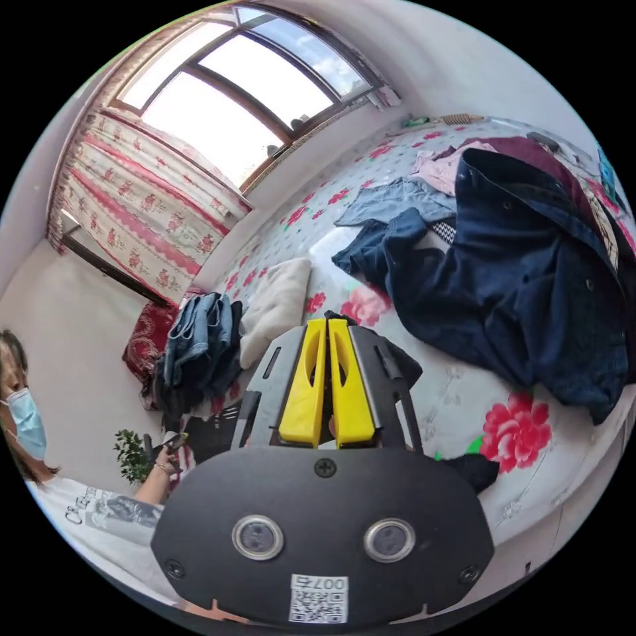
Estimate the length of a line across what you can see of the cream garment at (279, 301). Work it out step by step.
Real span ≈ 43.8 cm
Edges: (252, 365), (299, 258)
Apparent span = √((299 − 252)² + (365 − 258)²) = 117 px
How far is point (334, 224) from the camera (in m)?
0.79
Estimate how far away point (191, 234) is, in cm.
126.7
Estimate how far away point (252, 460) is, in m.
0.05
